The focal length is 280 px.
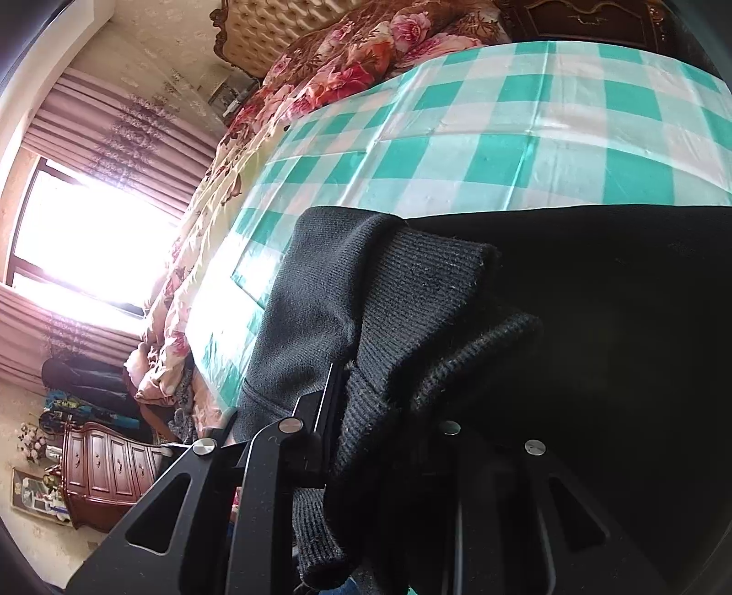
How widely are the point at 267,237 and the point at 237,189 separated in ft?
1.225

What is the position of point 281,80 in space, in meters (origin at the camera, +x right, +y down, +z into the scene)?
(-0.417, -1.080, 1.005)

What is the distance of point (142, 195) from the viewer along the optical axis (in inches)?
61.73

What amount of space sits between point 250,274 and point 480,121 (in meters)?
0.381

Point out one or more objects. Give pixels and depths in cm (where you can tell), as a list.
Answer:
- bright window (92,238)
- floral quilt (347,60): 60.4 cm
- checked cloth (503,137): 20.3 cm
- wooden dresser (109,471)
- pants (411,293)

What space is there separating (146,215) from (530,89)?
8.307ft

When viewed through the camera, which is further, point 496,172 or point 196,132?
point 196,132

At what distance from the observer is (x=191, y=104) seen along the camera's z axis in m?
1.556

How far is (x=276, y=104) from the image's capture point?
94.2 centimetres

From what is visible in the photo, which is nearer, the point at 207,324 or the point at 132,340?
the point at 207,324

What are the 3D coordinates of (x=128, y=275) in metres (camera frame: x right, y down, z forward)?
(-2.032, -0.236, 1.757)

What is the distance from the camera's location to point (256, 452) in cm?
6.7

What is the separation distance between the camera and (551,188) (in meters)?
0.161

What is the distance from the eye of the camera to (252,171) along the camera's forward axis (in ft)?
2.181

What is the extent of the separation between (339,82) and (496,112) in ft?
1.902

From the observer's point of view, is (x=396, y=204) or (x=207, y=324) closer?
(x=396, y=204)

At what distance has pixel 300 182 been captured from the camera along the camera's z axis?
43.0 cm

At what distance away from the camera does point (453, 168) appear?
22.9 cm
